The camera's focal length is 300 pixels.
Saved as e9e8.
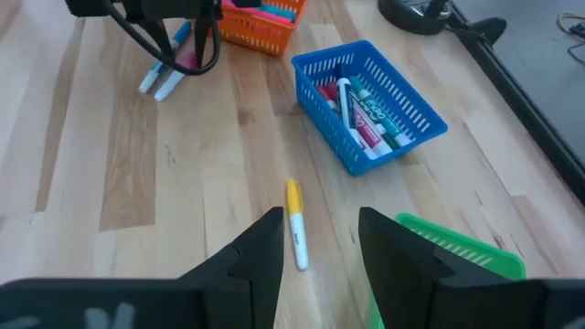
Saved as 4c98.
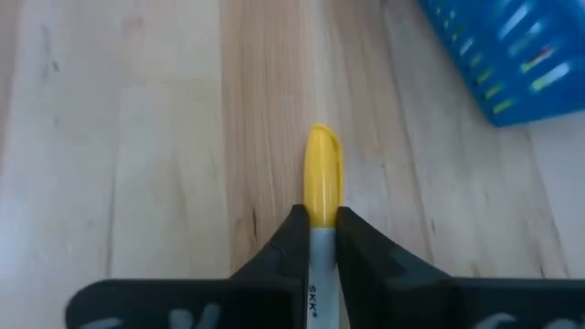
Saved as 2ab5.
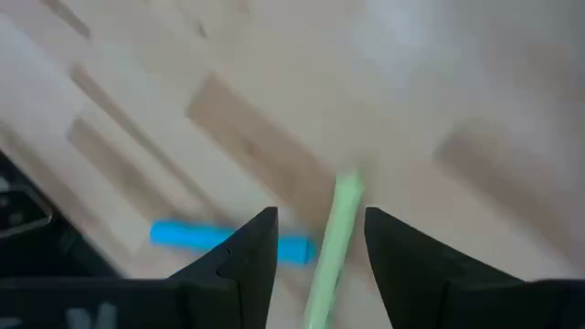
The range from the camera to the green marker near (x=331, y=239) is 0.194 m.
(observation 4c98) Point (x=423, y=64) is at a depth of 0.134 m.
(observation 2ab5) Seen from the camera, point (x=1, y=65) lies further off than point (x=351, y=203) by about 0.080 m.
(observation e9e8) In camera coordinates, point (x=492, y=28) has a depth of 0.496 m.
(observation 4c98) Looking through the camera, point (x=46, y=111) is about 0.121 m away.
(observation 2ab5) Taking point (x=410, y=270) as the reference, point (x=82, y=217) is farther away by 0.189 m.
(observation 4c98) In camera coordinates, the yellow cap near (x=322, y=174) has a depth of 0.110 m.
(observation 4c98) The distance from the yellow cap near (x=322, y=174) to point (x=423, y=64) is 0.073 m.
